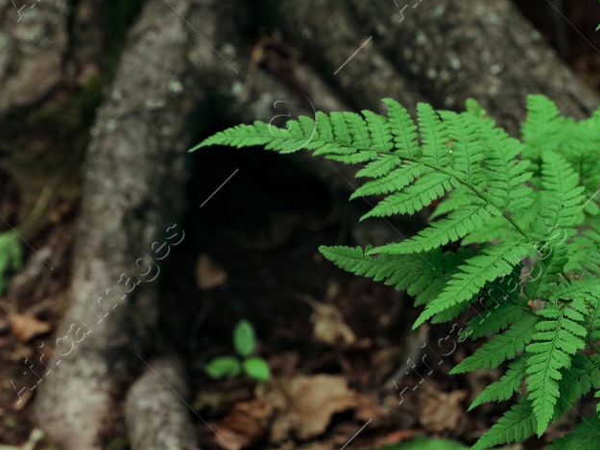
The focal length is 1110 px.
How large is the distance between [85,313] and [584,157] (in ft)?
7.22

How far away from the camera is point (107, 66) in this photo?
194 inches

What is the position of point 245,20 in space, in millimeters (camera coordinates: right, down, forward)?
(-213, -834, 4730)

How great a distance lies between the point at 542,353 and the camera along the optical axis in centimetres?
224

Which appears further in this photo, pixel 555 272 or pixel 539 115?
pixel 539 115

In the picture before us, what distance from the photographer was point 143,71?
4.56 metres

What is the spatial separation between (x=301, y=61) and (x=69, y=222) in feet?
3.88

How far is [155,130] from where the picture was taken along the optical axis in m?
4.49

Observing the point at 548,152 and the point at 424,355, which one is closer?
the point at 548,152

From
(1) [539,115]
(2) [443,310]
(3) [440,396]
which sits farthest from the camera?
(3) [440,396]

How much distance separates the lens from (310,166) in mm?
4486

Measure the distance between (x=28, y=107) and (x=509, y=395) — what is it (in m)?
3.15

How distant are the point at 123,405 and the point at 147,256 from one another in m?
0.60

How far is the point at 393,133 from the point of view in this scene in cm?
253

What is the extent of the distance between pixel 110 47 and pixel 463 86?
1.63 meters

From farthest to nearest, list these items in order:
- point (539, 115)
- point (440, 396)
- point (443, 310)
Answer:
point (440, 396), point (539, 115), point (443, 310)

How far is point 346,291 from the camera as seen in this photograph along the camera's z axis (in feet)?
14.8

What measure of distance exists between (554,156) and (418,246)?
17.6 inches

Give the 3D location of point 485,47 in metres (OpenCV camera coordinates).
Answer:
(0.68, -0.65, 4.09)

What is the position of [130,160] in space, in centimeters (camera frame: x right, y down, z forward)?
(-64, -24, 447)

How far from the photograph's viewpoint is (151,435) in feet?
13.1

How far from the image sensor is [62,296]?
465 cm

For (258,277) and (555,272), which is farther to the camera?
(258,277)
